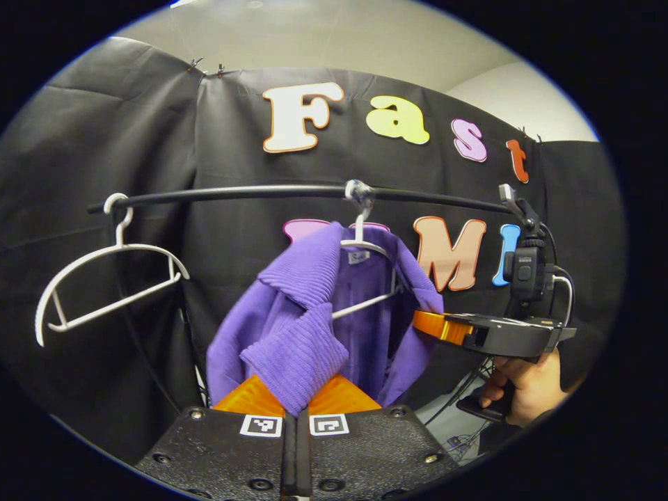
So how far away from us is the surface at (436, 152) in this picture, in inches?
about 25.0 inches

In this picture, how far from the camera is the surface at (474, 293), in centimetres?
about 69.8 centimetres

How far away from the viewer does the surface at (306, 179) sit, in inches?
about 24.7 inches

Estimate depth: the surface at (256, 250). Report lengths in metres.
about 0.629 metres

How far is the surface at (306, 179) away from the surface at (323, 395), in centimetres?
about 63.2 centimetres

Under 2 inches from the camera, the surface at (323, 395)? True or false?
false

